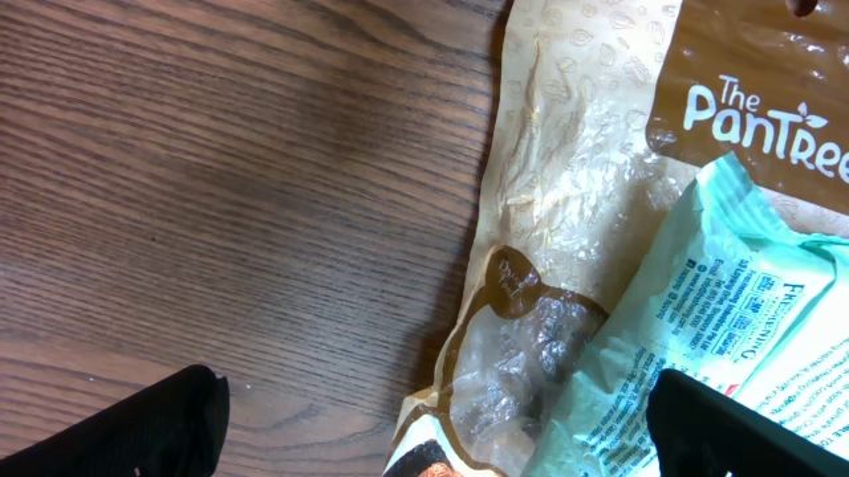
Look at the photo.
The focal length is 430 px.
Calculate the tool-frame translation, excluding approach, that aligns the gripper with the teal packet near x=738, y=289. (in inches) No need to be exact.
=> Right 3 in / up 1 in.
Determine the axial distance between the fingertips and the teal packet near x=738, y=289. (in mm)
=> 7 mm.
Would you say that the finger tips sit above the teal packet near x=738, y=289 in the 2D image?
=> No.
